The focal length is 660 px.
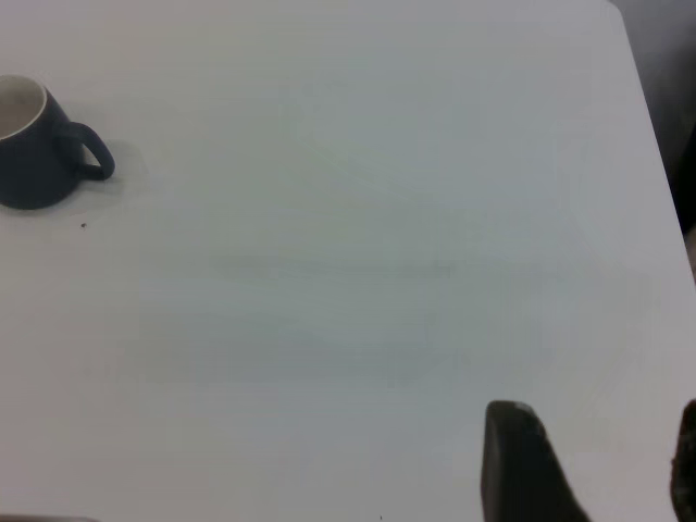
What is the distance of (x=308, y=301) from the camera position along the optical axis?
0.531 metres

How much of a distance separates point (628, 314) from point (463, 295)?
12.7cm

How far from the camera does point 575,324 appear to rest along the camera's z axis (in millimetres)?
518

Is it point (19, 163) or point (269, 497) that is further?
point (19, 163)

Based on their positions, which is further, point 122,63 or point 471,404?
point 122,63

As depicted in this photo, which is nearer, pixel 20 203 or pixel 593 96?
pixel 20 203

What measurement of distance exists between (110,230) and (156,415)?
0.177 meters

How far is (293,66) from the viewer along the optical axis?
675 millimetres

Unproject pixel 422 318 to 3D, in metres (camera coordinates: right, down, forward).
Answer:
(0.064, 0.041, 0.522)

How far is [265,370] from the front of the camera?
0.500 meters

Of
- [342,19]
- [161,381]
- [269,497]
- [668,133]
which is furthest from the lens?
[668,133]

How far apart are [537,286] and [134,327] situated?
32.3 centimetres

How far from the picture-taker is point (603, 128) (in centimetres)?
62.5

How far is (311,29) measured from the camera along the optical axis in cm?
70.4

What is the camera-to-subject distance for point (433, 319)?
1.711ft

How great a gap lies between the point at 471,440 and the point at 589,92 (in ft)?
1.228

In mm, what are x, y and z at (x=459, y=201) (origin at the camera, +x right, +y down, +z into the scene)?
(103, -57, 583)

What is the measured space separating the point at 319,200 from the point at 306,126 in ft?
0.294

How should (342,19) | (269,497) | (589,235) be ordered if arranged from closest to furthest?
(269,497)
(589,235)
(342,19)

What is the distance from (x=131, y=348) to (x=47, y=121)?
0.191 metres

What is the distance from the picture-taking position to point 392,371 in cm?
49.9

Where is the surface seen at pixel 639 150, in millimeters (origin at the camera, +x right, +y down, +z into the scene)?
(272, -106, 610)

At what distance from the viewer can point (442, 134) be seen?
62.4 centimetres
